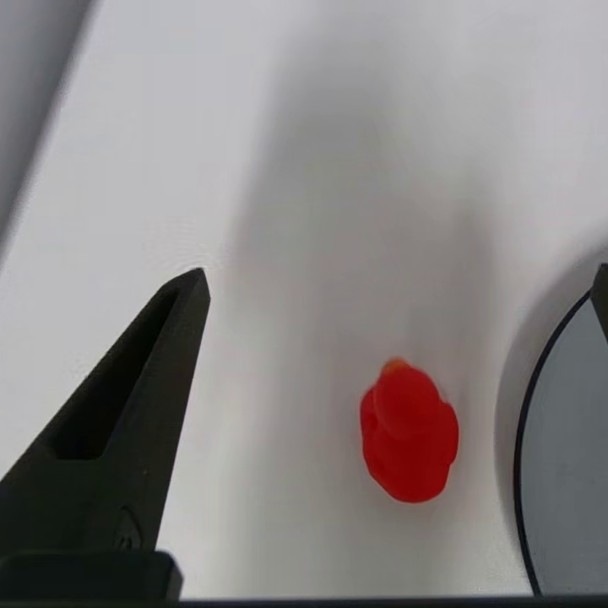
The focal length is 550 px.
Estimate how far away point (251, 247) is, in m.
0.269
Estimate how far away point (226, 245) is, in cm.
27.0
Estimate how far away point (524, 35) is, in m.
0.302
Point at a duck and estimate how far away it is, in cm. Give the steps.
Position in the image: (409, 432)
Edges: (409, 363), (409, 502)
Apparent size = 502 - 363 = 139 px
Physical size ≈ 5.7 cm
Depth = focal length * physical size / apparent size = 550 * 5.7 / 139 = 22.6 cm
